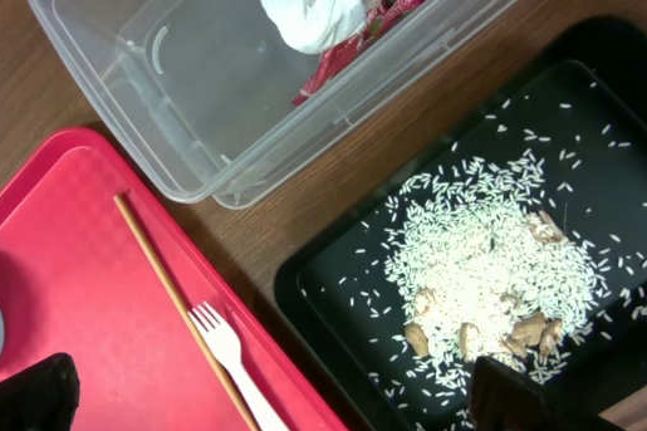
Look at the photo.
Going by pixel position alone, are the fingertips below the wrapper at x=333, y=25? Yes.
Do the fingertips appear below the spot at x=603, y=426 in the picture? No.
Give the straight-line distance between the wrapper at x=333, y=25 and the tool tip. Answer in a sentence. From the fingertips, the distance to the wrapper at x=333, y=25 comes to 25.6 cm.
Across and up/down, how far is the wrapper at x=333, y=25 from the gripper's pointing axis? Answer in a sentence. Aligning the claw with the wrapper at x=333, y=25 in the gripper's own frame takes 4.0 cm to the right and 8.0 cm up.
